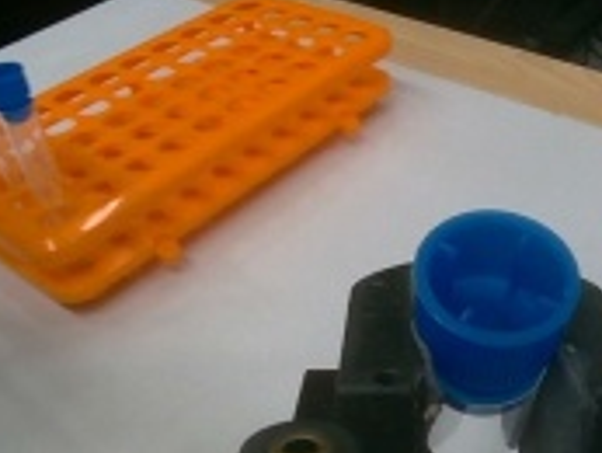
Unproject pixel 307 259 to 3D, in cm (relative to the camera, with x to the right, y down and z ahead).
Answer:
(0.4, 1.7, 37.2)

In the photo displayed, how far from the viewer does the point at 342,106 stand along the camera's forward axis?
44.2cm

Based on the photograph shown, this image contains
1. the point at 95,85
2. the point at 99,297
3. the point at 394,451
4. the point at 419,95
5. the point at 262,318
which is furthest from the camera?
the point at 419,95

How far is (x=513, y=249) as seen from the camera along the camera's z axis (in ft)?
0.260

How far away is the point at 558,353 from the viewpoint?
0.077 m

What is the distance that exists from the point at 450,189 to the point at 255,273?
0.375 feet

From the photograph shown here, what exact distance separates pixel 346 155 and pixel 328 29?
0.082 meters

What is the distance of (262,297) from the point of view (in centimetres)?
35.6

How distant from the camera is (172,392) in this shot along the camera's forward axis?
0.319 metres

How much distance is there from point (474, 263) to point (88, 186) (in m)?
0.307

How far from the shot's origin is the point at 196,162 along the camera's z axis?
1.225 feet

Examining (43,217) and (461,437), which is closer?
(461,437)

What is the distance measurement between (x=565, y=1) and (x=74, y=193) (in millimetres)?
1578

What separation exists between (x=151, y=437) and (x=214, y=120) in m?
0.170

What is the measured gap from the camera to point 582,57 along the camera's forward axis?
69.44 inches

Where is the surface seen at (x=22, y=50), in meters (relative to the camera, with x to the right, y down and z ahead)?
(-0.204, -0.130, 0.606)

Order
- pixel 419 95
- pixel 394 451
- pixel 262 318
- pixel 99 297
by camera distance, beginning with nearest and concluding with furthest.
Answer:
pixel 394 451
pixel 262 318
pixel 99 297
pixel 419 95

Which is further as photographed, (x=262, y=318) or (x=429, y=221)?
(x=429, y=221)

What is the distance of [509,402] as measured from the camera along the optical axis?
84mm

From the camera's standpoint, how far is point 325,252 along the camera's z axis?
0.375 meters

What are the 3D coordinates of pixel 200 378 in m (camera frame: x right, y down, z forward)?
(-0.042, 0.064, 0.323)

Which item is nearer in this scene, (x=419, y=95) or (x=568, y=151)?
(x=568, y=151)

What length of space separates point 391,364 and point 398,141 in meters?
0.376
